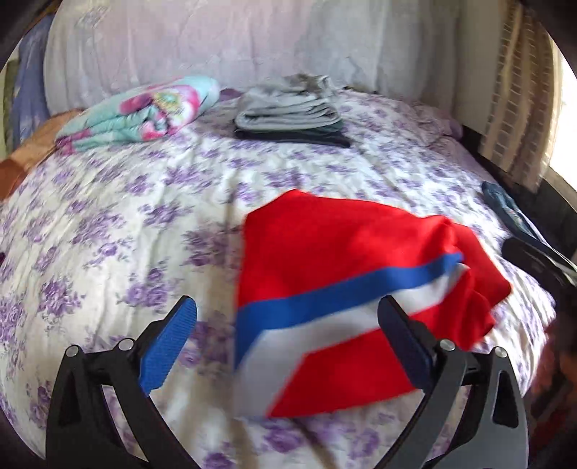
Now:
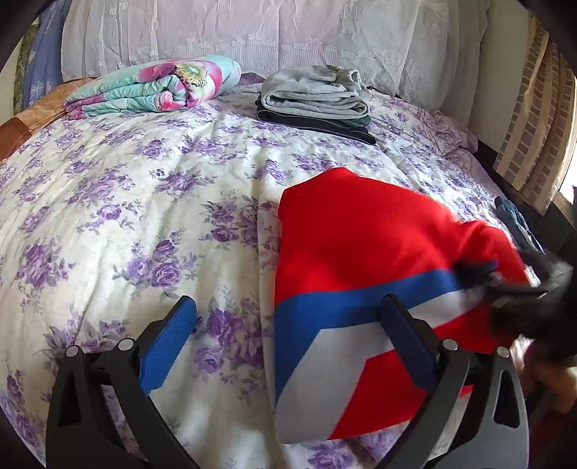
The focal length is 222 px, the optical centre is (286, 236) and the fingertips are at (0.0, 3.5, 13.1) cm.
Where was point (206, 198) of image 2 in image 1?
[185, 228]
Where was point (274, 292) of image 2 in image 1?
[238, 303]
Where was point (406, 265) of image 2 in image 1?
[354, 268]
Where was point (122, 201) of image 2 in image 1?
[117, 238]
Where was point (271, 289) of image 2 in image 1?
[235, 301]
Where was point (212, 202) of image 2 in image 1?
[190, 231]
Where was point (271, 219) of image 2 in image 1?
[239, 241]
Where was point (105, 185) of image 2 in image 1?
[101, 225]
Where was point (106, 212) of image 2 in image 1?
[105, 250]
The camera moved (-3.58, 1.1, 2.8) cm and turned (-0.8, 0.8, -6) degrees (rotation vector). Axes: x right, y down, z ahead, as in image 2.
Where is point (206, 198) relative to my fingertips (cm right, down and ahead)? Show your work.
In image 1: (185, 228)
Lens distortion: too large to triangulate
Depth by eye ≈ 18.5 cm
Right of the camera ≈ -7.1 cm
Down from the camera ≈ -3.4 cm
Offset = (right, down, depth) - fingertips = (-7.1, -3.4, 18.5) - (0.0, 3.5, 13.1) = (-7.1, -6.9, 5.4) cm
Is that point where the fingertips would close? no
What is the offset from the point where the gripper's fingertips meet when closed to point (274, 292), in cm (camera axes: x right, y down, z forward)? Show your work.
In image 1: (238, 303)
Lens distortion: too large to triangulate
Depth by eye ≈ 11.4 cm
Right of the camera = (x - centre x) × depth / focal length = (274 - 286) × 11.4 / 222 = -0.6 cm
Down from the camera = (y - centre y) × depth / focal length = (292 - 236) × 11.4 / 222 = 2.9 cm
Offset = (right, down, depth) - fingertips = (-0.6, 2.9, 11.4) - (0.0, 3.5, 13.1) = (-0.6, -0.6, -1.7) cm
Is that point where the fingertips would close? yes
